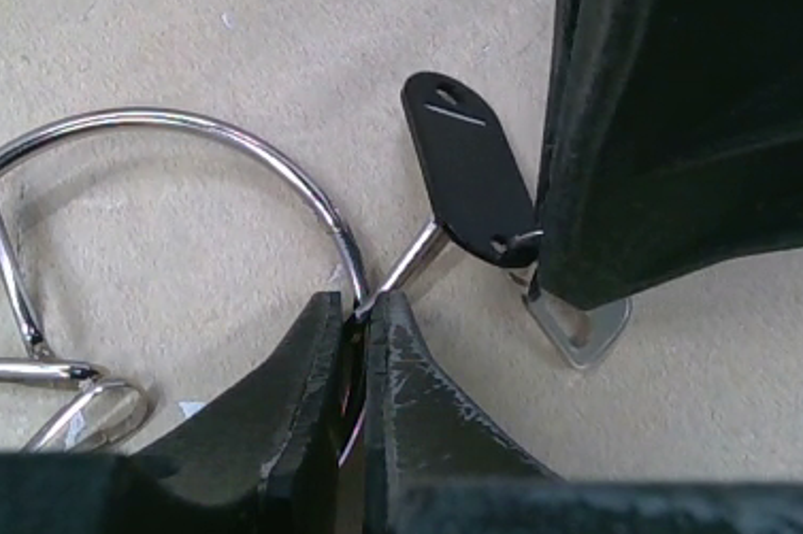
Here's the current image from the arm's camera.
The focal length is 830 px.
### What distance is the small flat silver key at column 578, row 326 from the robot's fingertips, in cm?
Looks like 4.1 centimeters.

